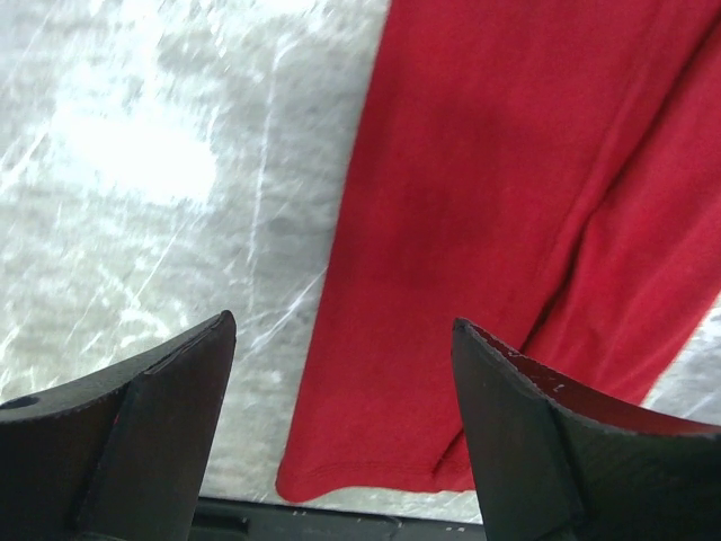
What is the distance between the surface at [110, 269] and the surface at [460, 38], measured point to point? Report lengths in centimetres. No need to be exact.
Looks like 18 cm.
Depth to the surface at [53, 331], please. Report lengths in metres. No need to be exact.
Looks like 0.21 m.
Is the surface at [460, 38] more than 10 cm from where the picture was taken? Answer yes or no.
yes
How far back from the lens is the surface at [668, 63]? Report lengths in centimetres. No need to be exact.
The depth is 19 cm.
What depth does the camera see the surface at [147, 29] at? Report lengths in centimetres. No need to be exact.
Somewhere near 16 cm.
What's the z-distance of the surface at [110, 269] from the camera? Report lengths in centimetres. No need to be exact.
Somewhere near 20 cm.
